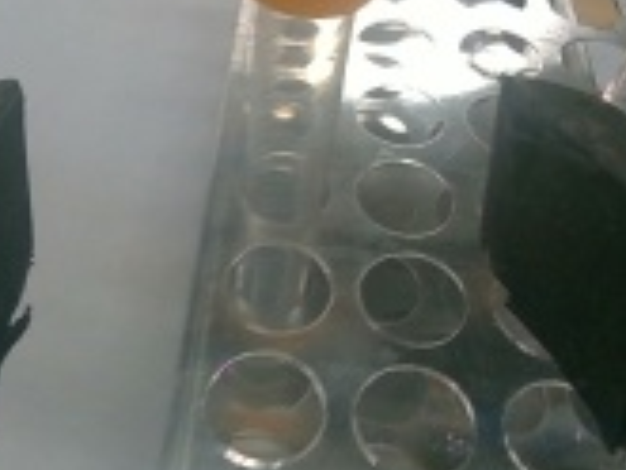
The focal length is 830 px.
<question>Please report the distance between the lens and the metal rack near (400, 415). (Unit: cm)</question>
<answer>13.9 cm.</answer>
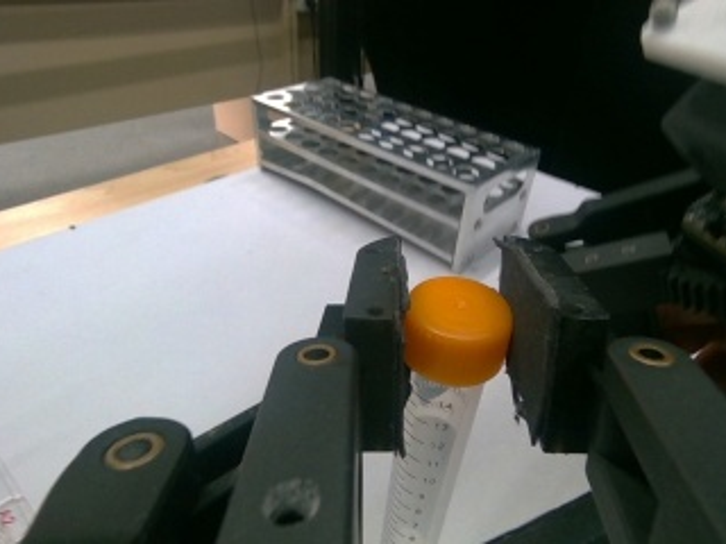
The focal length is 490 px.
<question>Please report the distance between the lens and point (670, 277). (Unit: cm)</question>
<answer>12.8 cm.</answer>
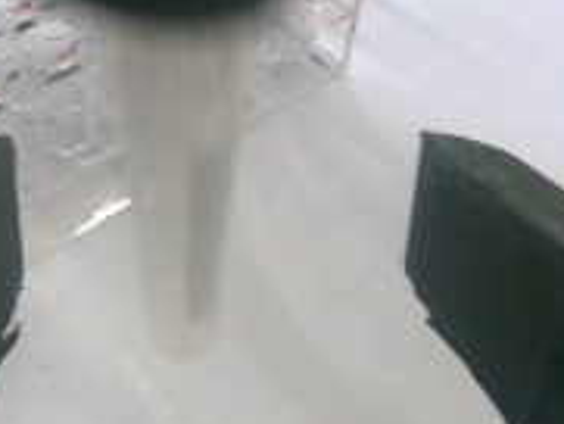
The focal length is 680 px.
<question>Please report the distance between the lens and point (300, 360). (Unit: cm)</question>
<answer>19.9 cm.</answer>
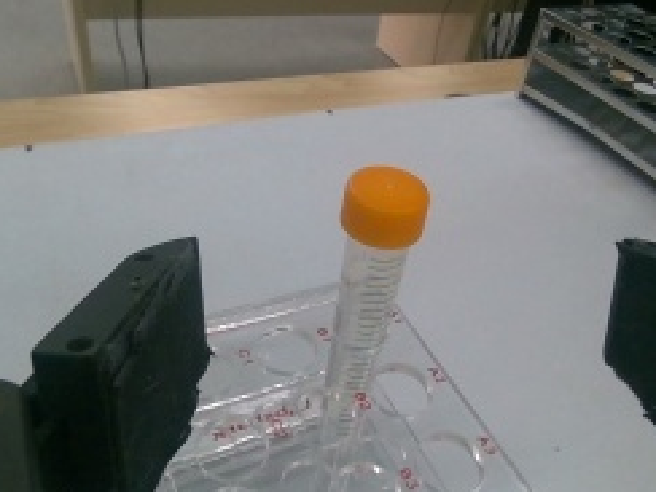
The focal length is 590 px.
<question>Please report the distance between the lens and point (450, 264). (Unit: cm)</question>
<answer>31.3 cm.</answer>
